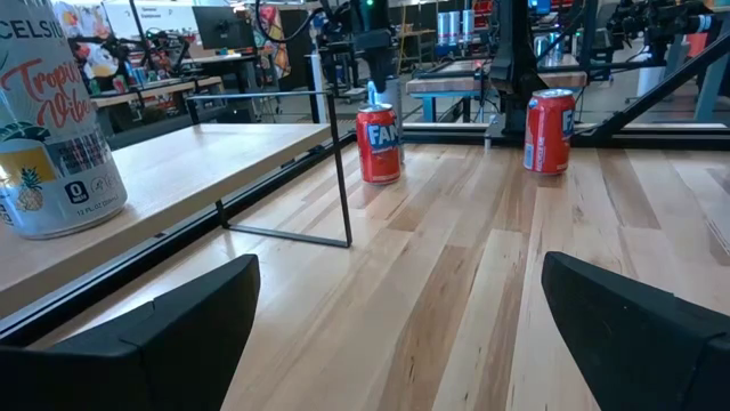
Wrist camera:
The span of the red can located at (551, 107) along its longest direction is 12.3 cm.
